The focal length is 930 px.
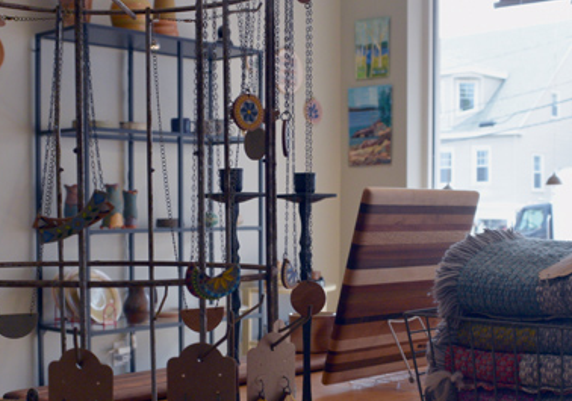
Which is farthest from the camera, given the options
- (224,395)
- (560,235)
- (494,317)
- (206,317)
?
(560,235)

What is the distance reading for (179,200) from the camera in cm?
412

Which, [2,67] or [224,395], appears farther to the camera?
[2,67]

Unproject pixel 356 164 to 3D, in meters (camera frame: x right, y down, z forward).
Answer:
(0.38, -0.19, 5.13)

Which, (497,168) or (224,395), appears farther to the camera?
(497,168)

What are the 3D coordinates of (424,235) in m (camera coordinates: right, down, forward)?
(0.25, 0.06, 1.70)

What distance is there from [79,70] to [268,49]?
0.74 feet

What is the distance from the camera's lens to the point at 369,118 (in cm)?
510

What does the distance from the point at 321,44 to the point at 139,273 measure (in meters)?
1.70

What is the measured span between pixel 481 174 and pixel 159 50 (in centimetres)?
185

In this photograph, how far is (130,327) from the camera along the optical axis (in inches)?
142

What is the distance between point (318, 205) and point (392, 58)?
34.1 inches

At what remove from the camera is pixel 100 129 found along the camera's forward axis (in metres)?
3.84

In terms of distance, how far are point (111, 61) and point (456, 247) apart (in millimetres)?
2878

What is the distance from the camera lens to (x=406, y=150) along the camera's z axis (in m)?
4.96

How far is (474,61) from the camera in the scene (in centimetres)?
499

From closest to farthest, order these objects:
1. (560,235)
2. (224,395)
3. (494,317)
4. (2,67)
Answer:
(224,395)
(494,317)
(2,67)
(560,235)

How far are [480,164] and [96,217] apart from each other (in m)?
4.43

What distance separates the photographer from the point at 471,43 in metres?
5.01

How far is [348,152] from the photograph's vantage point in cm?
517

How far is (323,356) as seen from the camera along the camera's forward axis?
77.9 inches

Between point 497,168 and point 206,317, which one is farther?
point 497,168

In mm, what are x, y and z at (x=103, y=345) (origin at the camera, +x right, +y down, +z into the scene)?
(-793, 631, 3969)
